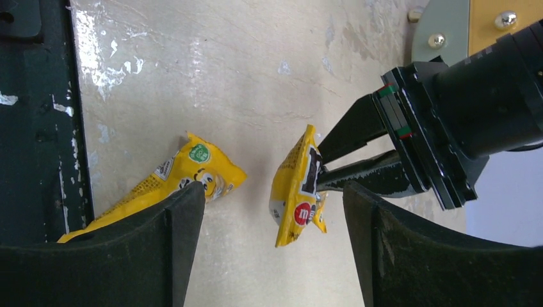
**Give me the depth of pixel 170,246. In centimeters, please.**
Around 10.0 centimeters

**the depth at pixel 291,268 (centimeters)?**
Around 29.3 centimeters

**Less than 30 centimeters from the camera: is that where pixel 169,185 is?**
Yes

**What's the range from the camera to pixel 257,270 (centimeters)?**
Around 26.5 centimeters

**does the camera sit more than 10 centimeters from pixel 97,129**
Yes

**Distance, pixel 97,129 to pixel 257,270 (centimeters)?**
Around 18.1 centimeters

